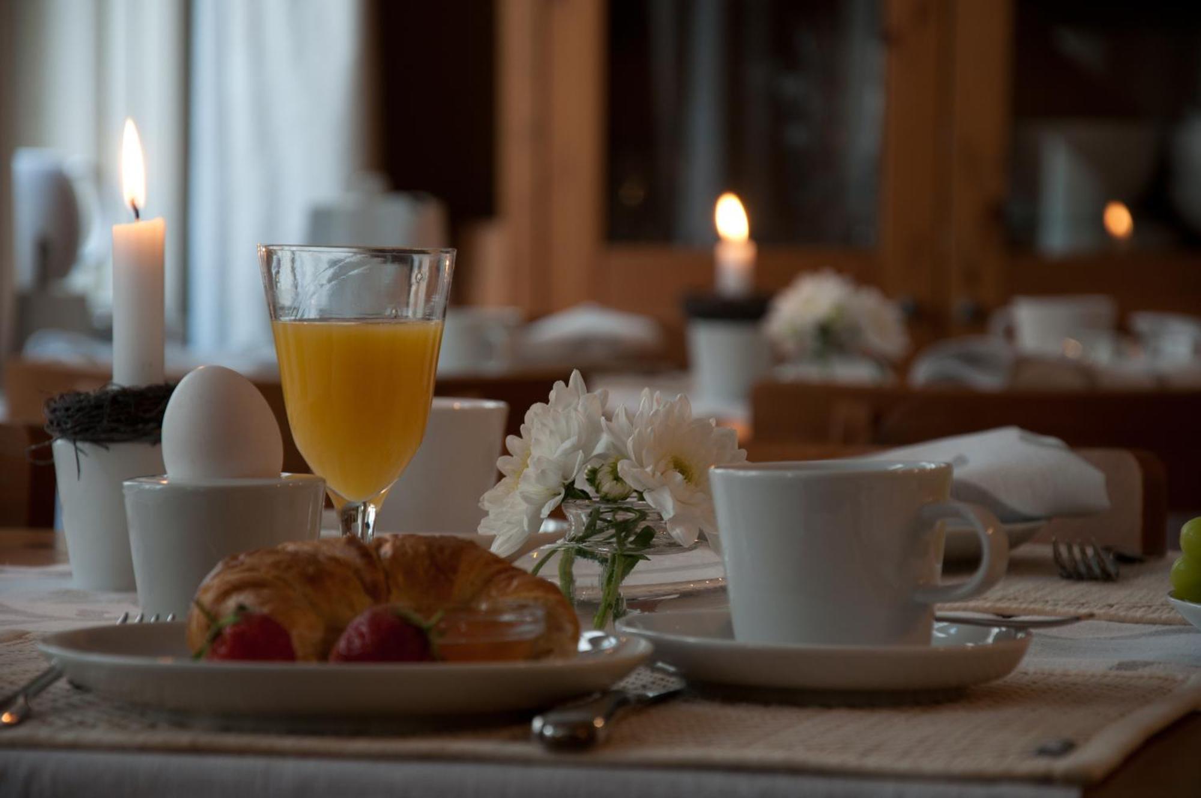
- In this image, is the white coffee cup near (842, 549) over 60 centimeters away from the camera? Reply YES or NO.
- YES
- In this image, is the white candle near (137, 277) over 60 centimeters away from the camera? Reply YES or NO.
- YES
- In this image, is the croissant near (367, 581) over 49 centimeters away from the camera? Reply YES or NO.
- YES
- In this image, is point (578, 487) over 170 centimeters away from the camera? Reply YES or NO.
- NO
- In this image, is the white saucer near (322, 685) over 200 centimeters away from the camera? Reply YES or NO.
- NO
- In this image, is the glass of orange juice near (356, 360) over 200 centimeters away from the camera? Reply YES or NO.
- NO
